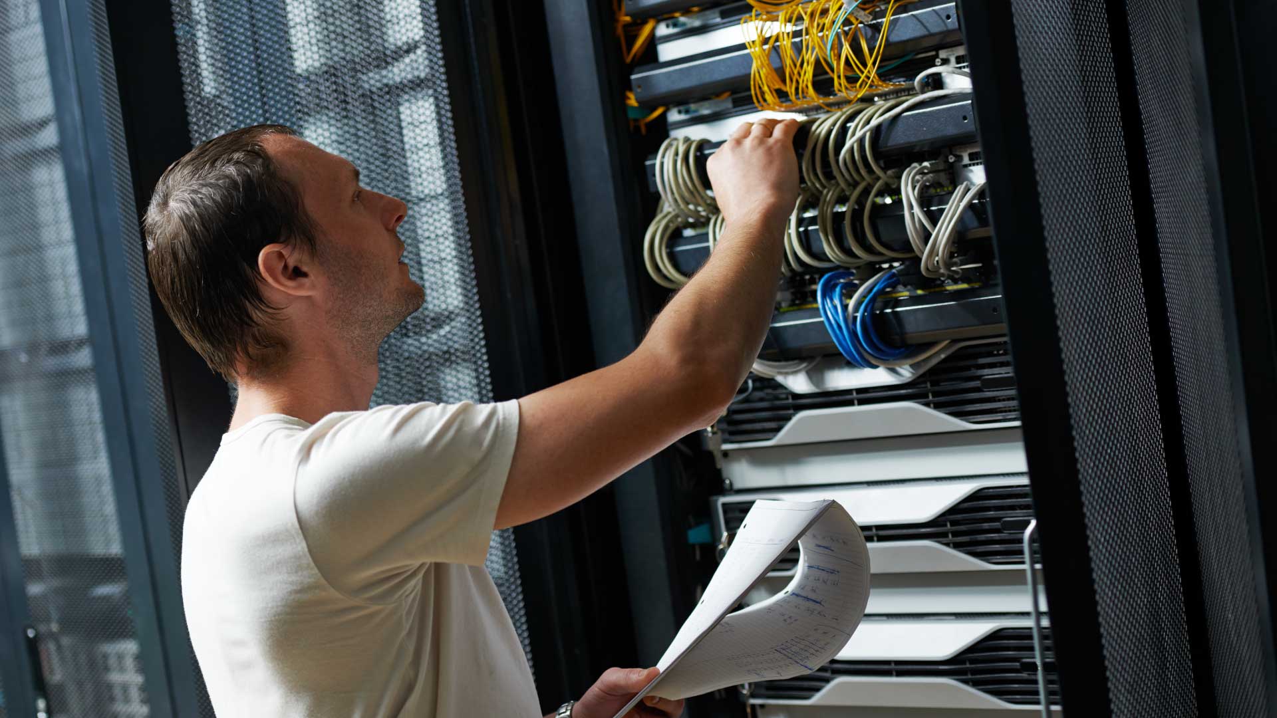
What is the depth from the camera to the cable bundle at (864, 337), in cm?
145.2
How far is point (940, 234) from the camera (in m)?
1.36
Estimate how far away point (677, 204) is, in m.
1.54
